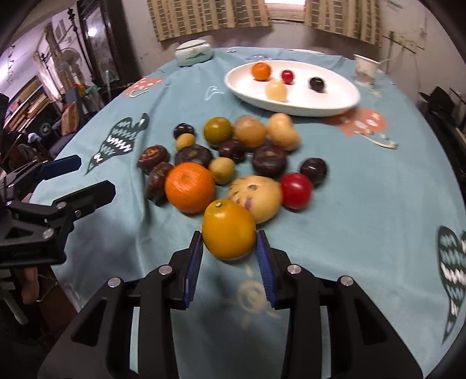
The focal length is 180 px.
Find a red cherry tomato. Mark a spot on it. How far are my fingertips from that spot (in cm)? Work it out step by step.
Where the fingertips would meet: pixel (232, 239), depth ≈ 12.9 cm
Red cherry tomato: pixel (296, 186), depth ≈ 14.5 cm
Ahead = object depth − fingertip depth = 14.5 − 12.9 = 1.6 cm
Right of the fingertips ≈ 5.5 cm
Down from the fingertips ≈ -4.0 cm
Distance = √(ahead² + right² + down²) = √(1.6² + 5.5² + (-4.0)²) = 7.0 cm
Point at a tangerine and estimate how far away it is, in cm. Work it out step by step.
Pixel: (190, 184)
Edge pixels: (174, 206), (206, 168)
Size in pixels = √((206 − 174)² + (206 − 168)²) = 50 px
Real size ≈ 4.4 cm
Distance = focal length × real size / size in pixels = 180 × 4.4 / 50 = 15.8 cm
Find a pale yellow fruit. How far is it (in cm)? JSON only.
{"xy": [282, 132], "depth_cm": 18.2}
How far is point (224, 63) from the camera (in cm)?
44.8
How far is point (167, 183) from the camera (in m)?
0.157
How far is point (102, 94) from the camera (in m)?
1.324
